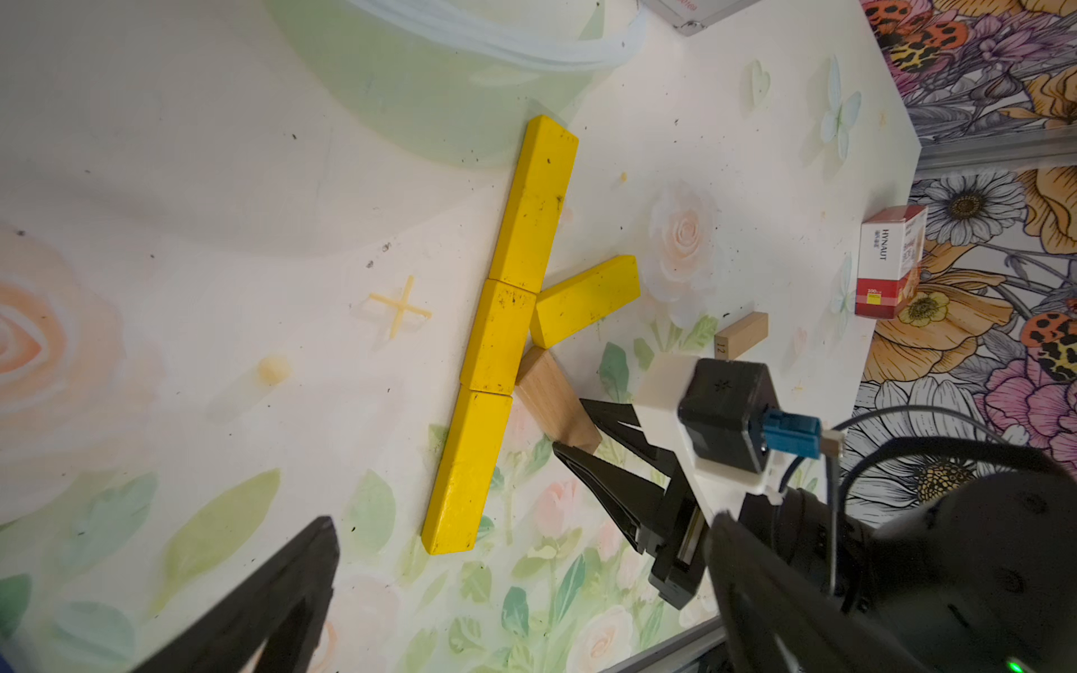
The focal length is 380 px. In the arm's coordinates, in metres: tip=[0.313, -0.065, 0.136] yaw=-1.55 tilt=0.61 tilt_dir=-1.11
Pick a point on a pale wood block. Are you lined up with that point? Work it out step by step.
Pale wood block: pixel (554, 401)
Going straight down, the gripper lands at: (397, 380)
Offset right in the image ~ 0.095 m
Offset up in the image ~ -0.030 m
Image right, in the arm's axes = (cos(yaw), sin(yaw)) = (cos(-1.55), sin(-1.55)) = (0.021, -1.000)
Image up, in the arm's axes = (-sin(yaw), cos(yaw)) = (1.000, 0.021)
Move = offset right * image right + offset up * image up = 0.095 * (0.021, -1.000) + (-0.030) * (1.000, 0.021) = (-0.028, -0.096) m
Goal = tip + move = (0.313, -0.065) + (-0.028, -0.096) = (0.285, -0.161) m
Distance to move = sqrt((-0.028)**2 + (-0.096)**2) = 0.100 m
Lined up (within 0.02 m)? 0.100 >= 0.02, so no
